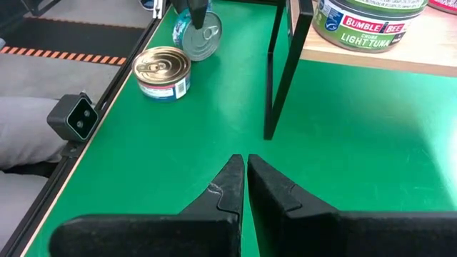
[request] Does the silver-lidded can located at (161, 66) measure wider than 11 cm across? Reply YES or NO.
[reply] NO
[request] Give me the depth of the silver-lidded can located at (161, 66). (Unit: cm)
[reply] 34.7 cm
